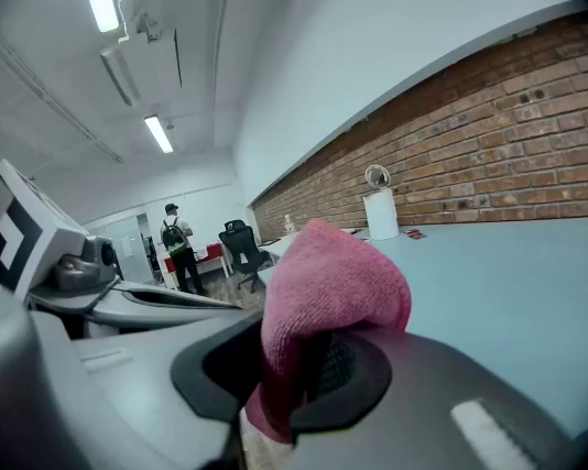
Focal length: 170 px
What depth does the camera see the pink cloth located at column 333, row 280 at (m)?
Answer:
0.08
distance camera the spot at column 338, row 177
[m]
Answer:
1.20
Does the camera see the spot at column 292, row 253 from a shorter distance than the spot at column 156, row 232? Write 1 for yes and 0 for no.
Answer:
1
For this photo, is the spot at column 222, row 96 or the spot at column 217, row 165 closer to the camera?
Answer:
spot at column 222, row 96
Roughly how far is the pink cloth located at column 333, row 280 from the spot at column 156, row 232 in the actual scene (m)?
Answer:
4.70
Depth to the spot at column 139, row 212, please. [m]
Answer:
3.10
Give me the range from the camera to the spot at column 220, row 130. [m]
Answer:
3.09
